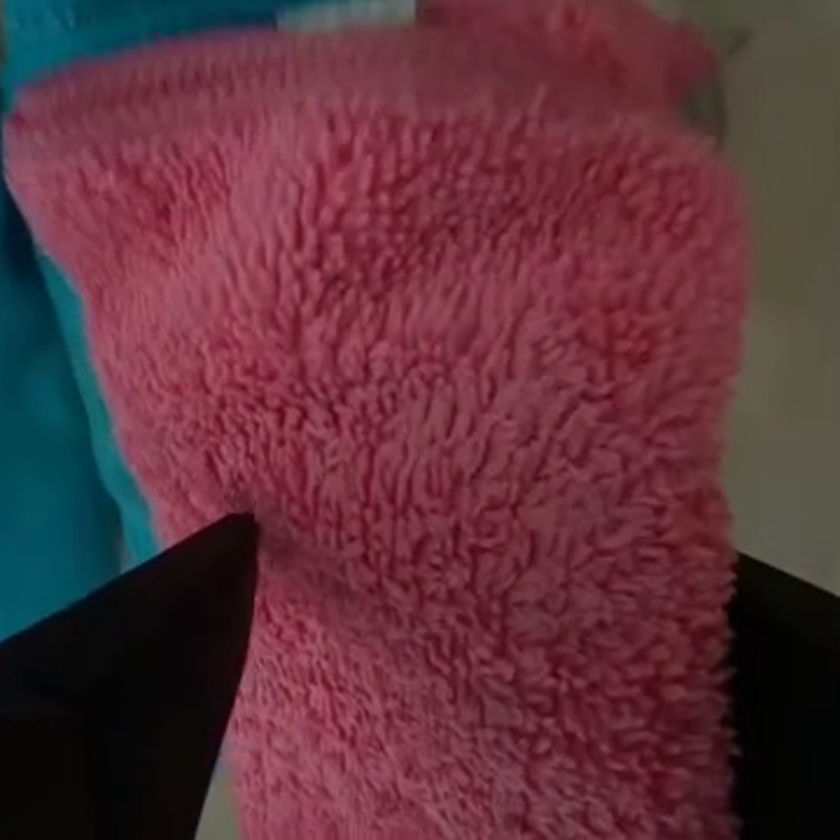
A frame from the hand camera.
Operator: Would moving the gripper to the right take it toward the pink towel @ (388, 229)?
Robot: no
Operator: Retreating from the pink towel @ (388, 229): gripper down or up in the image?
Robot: down
